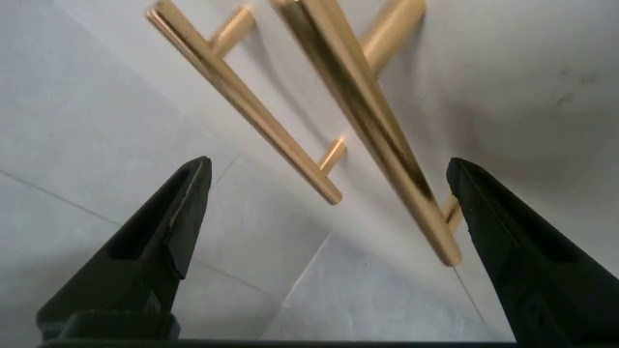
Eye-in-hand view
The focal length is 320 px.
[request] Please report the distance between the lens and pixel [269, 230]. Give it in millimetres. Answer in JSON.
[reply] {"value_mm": 717}
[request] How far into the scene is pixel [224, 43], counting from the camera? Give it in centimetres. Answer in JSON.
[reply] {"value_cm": 13.6}
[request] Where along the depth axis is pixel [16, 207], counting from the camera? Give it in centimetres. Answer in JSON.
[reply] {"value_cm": 42.1}
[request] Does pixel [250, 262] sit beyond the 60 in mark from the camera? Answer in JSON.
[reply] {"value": false}
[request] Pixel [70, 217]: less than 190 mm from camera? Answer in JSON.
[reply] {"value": false}
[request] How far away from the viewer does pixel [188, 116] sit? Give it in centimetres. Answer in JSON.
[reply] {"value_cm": 50.9}
